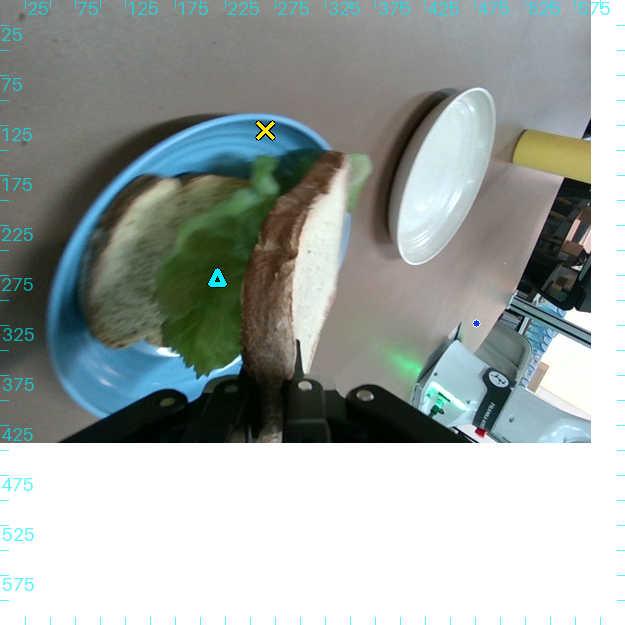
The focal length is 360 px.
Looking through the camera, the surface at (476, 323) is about 1006 millimeters away.
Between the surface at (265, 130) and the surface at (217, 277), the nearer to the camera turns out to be the surface at (217, 277).
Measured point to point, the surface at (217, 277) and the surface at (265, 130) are 90 millimeters apart.
